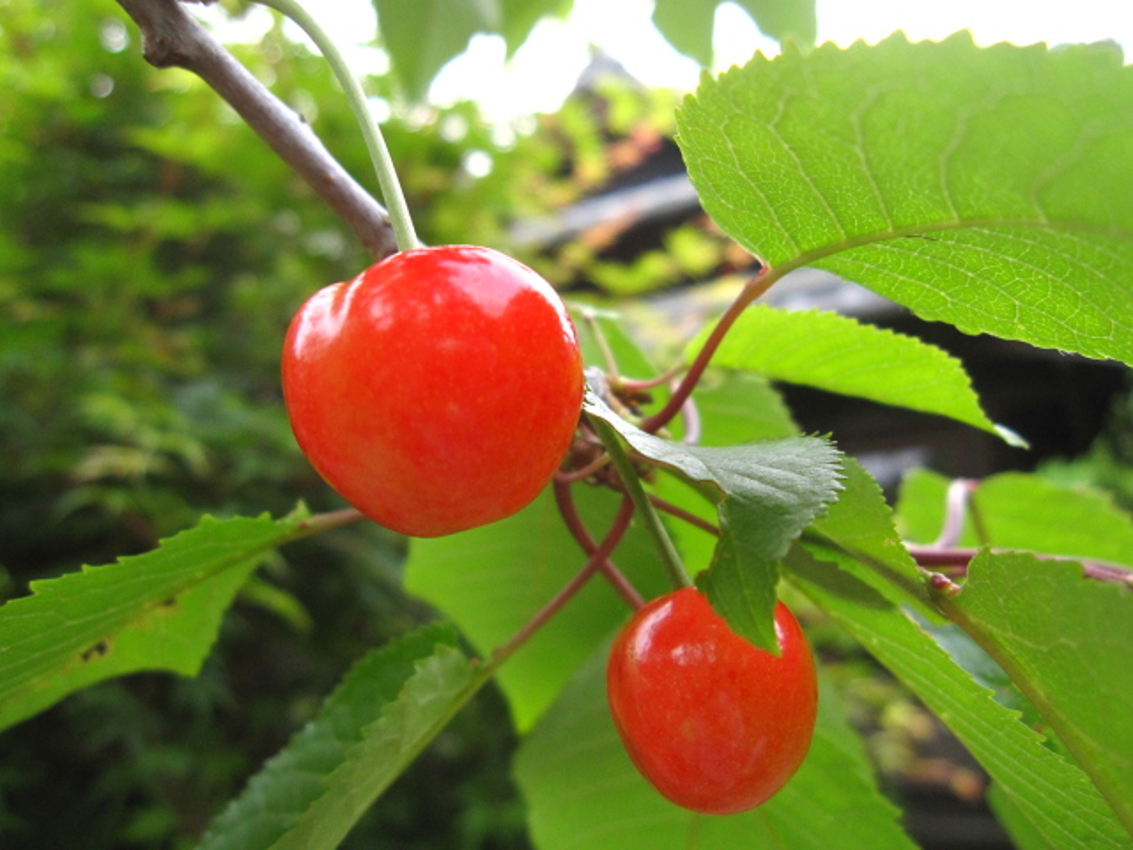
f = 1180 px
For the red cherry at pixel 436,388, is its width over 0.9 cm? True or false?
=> True
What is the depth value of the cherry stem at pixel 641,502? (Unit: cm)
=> 10.5
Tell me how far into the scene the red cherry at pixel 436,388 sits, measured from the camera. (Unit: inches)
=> 3.5
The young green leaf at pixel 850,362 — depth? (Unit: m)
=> 0.134
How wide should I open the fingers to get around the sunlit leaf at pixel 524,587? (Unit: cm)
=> 3.6
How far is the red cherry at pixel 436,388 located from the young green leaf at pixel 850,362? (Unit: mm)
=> 62
